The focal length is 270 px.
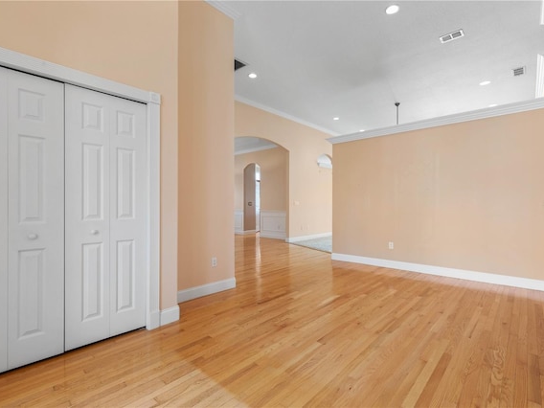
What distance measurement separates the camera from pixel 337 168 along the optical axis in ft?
18.3

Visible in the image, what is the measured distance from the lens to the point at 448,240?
14.1 ft

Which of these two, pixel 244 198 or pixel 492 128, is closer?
pixel 492 128

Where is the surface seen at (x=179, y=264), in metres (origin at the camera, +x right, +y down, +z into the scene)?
(-1.07, 0.71, 3.13)

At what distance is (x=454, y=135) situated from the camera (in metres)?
4.22

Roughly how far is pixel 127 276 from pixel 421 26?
461 cm

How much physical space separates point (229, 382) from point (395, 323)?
1.71 meters

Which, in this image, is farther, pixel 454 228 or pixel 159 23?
pixel 454 228

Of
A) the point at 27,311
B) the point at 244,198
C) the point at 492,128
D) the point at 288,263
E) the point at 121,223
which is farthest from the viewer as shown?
the point at 244,198

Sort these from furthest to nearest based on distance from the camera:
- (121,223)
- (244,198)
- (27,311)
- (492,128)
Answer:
(244,198)
(492,128)
(121,223)
(27,311)

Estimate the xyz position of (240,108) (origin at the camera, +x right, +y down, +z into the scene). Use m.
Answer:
(-0.71, -2.18, 6.17)

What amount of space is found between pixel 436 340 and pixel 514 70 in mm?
5000

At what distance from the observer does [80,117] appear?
211 centimetres

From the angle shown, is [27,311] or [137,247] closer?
[27,311]

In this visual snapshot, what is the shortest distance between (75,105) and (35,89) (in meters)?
0.24

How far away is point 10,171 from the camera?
181 cm

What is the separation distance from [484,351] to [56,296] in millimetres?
3283

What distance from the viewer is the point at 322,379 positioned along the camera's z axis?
1772 mm

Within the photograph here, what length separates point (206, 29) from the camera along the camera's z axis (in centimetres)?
342

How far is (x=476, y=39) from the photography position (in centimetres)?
384

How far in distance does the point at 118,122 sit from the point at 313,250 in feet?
17.1

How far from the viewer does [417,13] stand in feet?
11.1

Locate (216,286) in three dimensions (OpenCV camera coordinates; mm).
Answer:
(-713, 1074, 3491)
